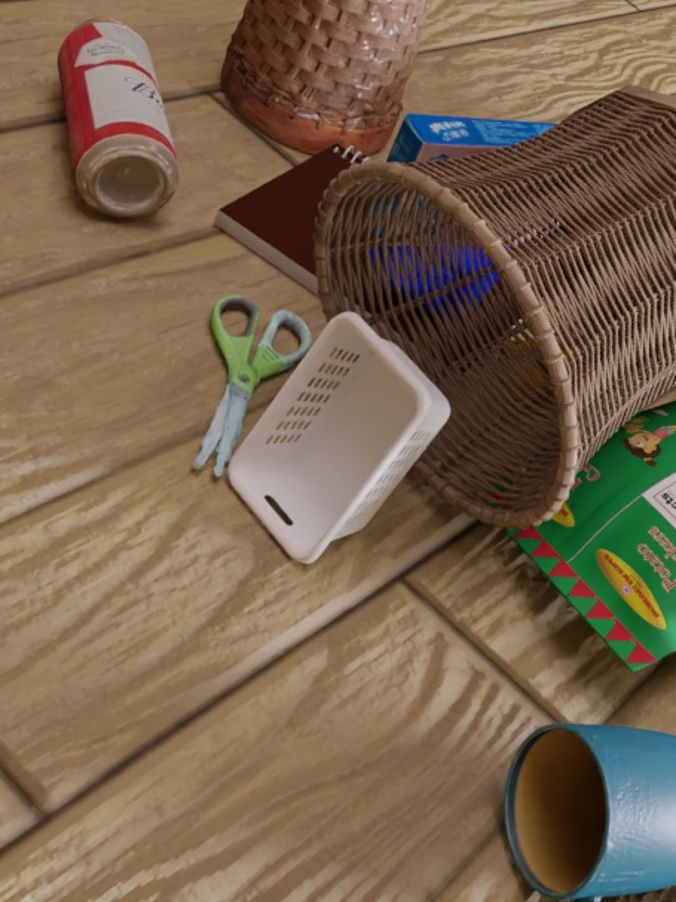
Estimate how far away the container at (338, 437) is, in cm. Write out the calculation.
Edges: (405, 353), (266, 531)
True size across the line of sight ≈ 12.8 cm
Size in the image = sqrt((405 - 266)^2 + (531 - 353)^2) = 226 px
Focal length ≈ 1360 px
Distance = focal length * true size / size in the image = 1360 * 12.8 / 226 = 77.0 cm
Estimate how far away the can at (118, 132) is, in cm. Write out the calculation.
Edges: (101, 21), (133, 219)
True size across the line of sight ≈ 14.1 cm
Size in the image = sqrt((133 - 101)^2 + (219 - 21)^2) = 201 px
Distance = focal length * true size / size in the image = 1360 * 14.1 / 201 = 95.4 cm
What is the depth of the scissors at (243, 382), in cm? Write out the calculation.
Edges: (298, 315), (194, 469)
True size across the line of sight ≈ 11.6 cm
Size in the image = sqrt((298 - 194)^2 + (469 - 315)^2) = 186 px
Distance = focal length * true size / size in the image = 1360 * 11.6 / 186 = 84.8 cm
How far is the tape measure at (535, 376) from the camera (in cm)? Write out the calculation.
Edges: (493, 373), (570, 373)
True size across the line of sight ≈ 5.5 cm
Size in the image = 570 - 493 = 77 px
Distance = focal length * true size / size in the image = 1360 * 5.5 / 77 = 97.1 cm
